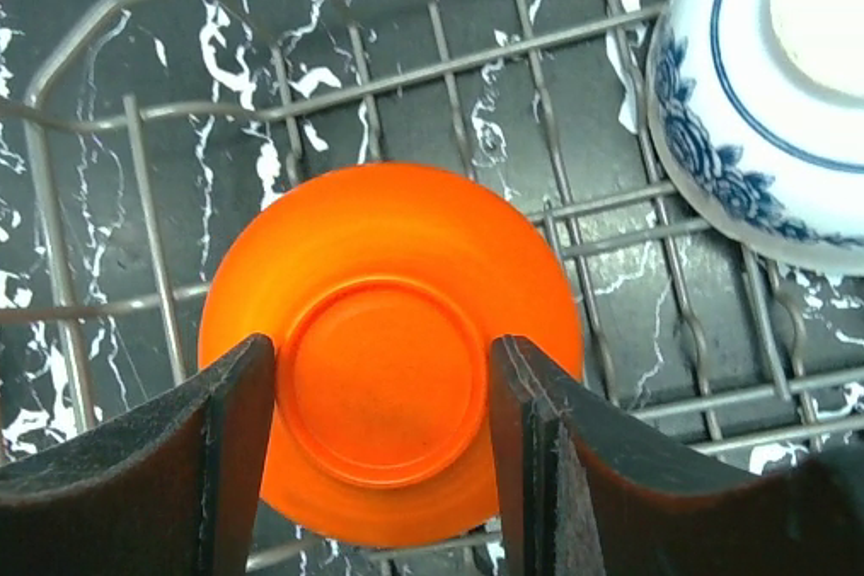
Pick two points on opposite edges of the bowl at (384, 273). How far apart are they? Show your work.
Actual span ≈ 9.2 cm
Edge pixels: (282, 514), (480, 186)
Apparent span = sqrt((480 - 282)^2 + (514 - 186)^2) = 383 px
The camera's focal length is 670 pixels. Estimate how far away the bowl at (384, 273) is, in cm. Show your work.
Distance from the camera = focal length * actual span / apparent span = 670 * 9.2 / 383 = 16.1 cm
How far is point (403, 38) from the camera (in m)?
0.234
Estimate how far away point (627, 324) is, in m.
0.220
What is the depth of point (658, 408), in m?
0.215
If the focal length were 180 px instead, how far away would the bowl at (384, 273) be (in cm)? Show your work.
Distance from the camera = focal length * actual span / apparent span = 180 * 9.2 / 383 = 4.3 cm
